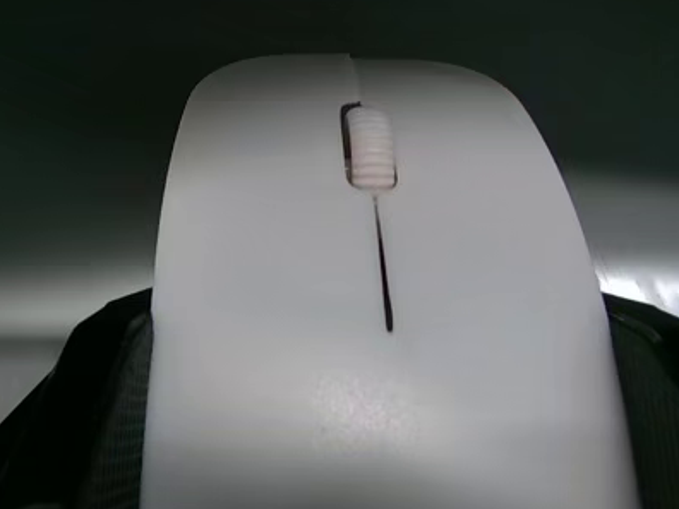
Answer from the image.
depth of the mouse at <379, 376>
[millimetres] Number only.
76
distance camera the point at <654, 434>
[millimetres] Number only.
76
need distance the point at <338, 465> to the mouse at <379, 376>
[millimetres] Number only.
11
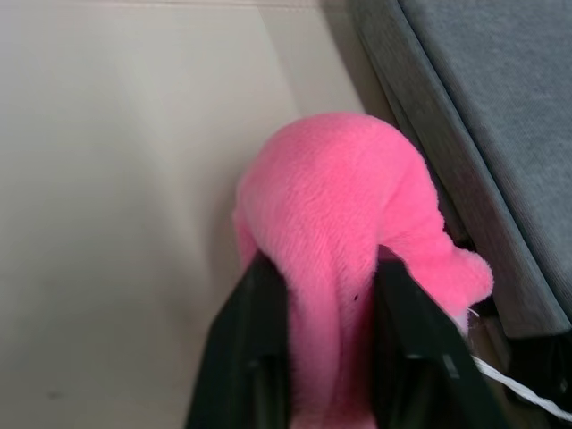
depth of the point at <241, 110>
[millimetres] Number only.
131
distance camera the fluffy pink blob at <344, 258>
[millimetres] Number only.
70
need distance the fluffy pink blob at <344, 258> to the point at <332, 403>
[millimetres] Number only.
29
